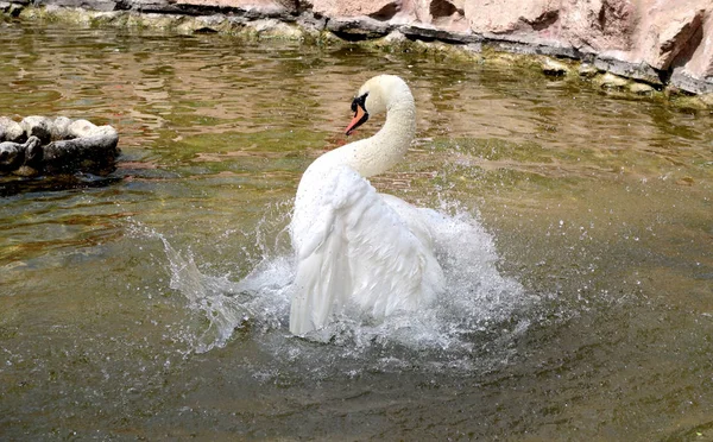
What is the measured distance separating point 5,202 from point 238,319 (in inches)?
134

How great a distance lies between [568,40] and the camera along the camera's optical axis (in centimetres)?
2031

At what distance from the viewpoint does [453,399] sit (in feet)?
21.9

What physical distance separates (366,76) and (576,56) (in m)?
2.58

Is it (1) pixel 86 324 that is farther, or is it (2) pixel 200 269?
(2) pixel 200 269

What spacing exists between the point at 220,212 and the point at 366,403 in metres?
4.44

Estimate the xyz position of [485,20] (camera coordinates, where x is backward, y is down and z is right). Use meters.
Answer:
(-21.61, -2.57, 1.66)

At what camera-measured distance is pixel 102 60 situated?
20734 millimetres

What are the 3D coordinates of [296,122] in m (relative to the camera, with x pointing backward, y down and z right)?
(-15.41, -0.90, -0.55)

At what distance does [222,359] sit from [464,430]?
4.68ft

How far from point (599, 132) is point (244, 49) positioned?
29.2 feet

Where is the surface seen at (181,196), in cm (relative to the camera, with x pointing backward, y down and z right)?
(-1140, -17, -119)

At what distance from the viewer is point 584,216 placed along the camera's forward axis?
11.1m

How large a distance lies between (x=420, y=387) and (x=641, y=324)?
162cm

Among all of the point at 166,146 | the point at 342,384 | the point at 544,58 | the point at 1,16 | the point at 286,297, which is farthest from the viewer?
the point at 1,16

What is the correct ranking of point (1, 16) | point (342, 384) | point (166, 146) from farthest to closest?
point (1, 16)
point (166, 146)
point (342, 384)

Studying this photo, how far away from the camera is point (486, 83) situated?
1947 centimetres

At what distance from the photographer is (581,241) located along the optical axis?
1023 centimetres

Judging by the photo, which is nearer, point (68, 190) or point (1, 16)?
point (68, 190)

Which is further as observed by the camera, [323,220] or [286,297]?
[286,297]

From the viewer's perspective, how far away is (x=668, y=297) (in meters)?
8.61

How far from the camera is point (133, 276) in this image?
29.1 ft

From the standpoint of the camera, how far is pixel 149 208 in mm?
10906
